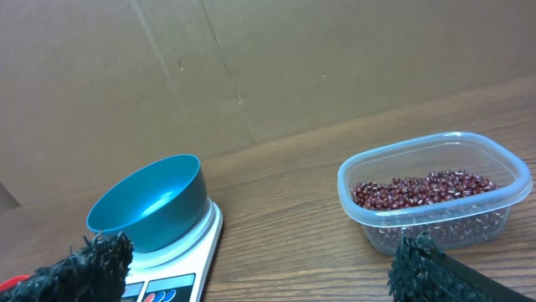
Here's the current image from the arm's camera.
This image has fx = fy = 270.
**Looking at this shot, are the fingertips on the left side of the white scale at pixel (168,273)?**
no

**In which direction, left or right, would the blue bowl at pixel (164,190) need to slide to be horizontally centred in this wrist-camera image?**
right

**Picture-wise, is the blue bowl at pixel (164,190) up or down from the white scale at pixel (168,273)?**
up

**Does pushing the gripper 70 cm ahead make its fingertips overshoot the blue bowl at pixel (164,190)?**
yes

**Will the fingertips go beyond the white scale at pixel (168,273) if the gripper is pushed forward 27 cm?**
yes

